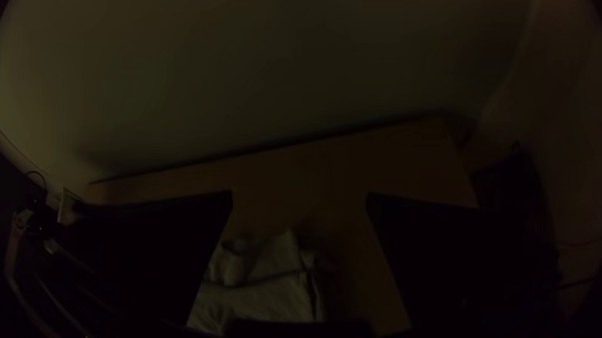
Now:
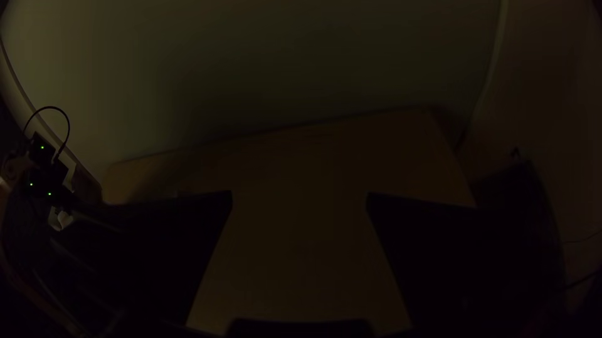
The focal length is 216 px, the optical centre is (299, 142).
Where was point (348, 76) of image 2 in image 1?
[349, 84]
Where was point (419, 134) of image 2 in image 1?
[434, 157]
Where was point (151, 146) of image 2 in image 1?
[121, 167]
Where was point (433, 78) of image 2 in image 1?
[450, 82]
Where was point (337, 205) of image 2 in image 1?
[338, 257]
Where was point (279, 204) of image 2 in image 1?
[269, 254]
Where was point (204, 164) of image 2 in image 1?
[178, 194]
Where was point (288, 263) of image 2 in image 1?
[286, 319]
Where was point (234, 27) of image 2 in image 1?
[185, 29]
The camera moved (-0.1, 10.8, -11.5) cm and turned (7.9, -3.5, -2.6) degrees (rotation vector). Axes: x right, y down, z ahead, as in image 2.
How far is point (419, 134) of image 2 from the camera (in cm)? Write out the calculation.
Same point in image 1: (434, 157)
Lens distortion: too large to triangulate
Depth ≈ 44.3 cm
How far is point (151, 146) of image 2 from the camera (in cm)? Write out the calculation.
Same point in image 1: (121, 167)
Lens distortion: too large to triangulate
Depth ≈ 62.0 cm
